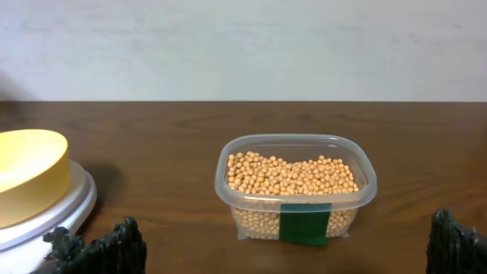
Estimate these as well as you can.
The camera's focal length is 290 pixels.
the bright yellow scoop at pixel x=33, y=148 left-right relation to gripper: left
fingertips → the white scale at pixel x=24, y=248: 11 inches
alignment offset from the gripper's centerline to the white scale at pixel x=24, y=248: left: 9 inches, down: 5 inches
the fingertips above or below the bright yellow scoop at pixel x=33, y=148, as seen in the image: below
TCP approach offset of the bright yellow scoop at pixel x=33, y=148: 8 inches
